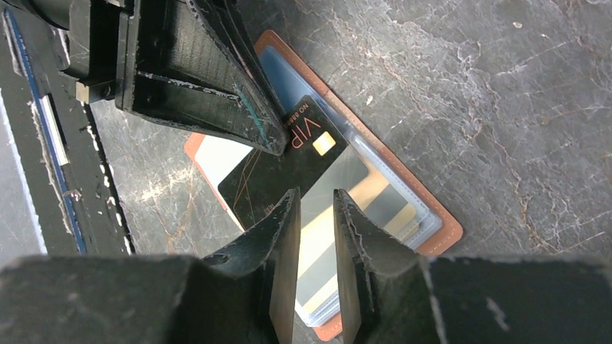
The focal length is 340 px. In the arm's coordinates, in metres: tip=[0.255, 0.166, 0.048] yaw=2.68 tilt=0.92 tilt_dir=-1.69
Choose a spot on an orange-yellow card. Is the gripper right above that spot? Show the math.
Orange-yellow card: at (383, 193)
Going straight down, the gripper lands at: (348, 184)
Offset right in the picture ≈ 0.020 m
Offset up in the picture ≈ -0.004 m
Picture right, in the arm's axes = (cos(yaw), sin(yaw)) = (cos(2.68), sin(2.68)) = (-0.895, 0.445)
Picture up, in the arm's axes = (-sin(yaw), cos(yaw)) = (-0.445, -0.895)
Move = offset right × picture right + offset up × picture up = 0.020 × (-0.895, 0.445) + (-0.004) × (-0.445, -0.895) = (-0.016, 0.012) m
Goal = tip + move = (0.255, 0.166) + (-0.016, 0.012) = (0.239, 0.178) m
Length of the move = √((-0.016)² + 0.012²) = 0.02000 m
Lined up (within 0.02 m)? 0.02000 ≥ 0.02, so no
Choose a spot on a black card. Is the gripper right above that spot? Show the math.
Black card: at (279, 168)
Going straight down, the gripper lands at: (348, 184)
Offset right in the picture ≈ -0.038 m
Offset up in the picture ≈ 0.009 m
Picture right, in the arm's axes = (cos(yaw), sin(yaw)) = (cos(2.68), sin(2.68)) = (-0.895, 0.445)
Picture up, in the arm's axes = (-sin(yaw), cos(yaw)) = (-0.445, -0.895)
Move = offset right × picture right + offset up × picture up = -0.038 × (-0.895, 0.445) + 0.009 × (-0.445, -0.895) = (0.030, -0.025) m
Goal = tip + move = (0.255, 0.166) + (0.030, -0.025) = (0.285, 0.141) m
Length of the move = √(0.030² + (-0.025)²) = 0.039 m
Lined up (within 0.02 m)? 0.039 ≥ 0.02, so no
